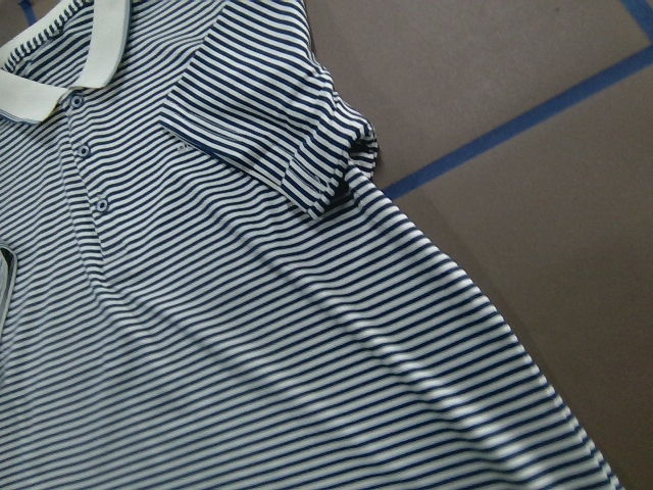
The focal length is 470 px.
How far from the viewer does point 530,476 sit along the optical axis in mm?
242

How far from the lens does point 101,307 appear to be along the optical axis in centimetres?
35.2

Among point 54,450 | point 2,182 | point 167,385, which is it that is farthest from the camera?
point 2,182

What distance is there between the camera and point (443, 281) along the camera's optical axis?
10.52 inches

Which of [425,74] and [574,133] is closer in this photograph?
[574,133]

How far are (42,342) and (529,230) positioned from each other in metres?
0.361

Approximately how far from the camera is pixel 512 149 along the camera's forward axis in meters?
0.272

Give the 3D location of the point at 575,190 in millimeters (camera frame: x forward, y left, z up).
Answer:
(257, -135, 29)

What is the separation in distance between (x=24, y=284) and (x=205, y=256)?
0.177 m

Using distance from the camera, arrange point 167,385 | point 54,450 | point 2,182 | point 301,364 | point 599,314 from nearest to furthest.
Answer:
point 599,314
point 301,364
point 167,385
point 54,450
point 2,182

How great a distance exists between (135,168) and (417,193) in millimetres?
221

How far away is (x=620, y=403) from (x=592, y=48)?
0.631ft

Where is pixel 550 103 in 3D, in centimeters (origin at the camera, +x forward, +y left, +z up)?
(26.8, -12.7, 8.0)

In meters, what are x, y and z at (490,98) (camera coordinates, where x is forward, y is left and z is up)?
(0.281, -0.097, 0.086)

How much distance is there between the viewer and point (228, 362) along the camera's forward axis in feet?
1.015

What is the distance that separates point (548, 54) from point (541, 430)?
209mm

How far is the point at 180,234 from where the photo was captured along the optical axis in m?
0.340

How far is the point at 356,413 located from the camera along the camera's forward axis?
0.909 feet

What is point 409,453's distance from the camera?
26.5cm

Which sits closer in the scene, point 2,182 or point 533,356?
point 533,356

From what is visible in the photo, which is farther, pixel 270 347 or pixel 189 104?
pixel 189 104

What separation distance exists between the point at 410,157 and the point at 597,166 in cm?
10.2

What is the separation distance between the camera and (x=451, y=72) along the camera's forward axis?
0.956 ft
